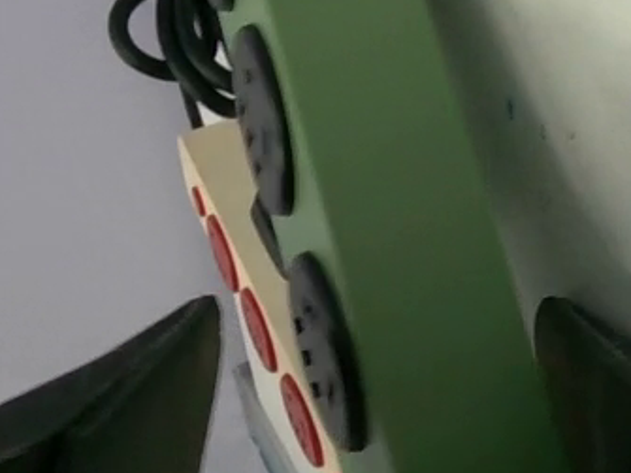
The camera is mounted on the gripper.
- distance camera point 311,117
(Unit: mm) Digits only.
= 120
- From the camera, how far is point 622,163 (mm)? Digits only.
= 114
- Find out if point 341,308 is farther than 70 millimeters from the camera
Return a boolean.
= True
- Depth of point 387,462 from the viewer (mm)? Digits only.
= 110
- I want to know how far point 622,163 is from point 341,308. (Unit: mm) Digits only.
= 50
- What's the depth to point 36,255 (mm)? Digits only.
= 523
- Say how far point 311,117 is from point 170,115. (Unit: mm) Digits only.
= 412
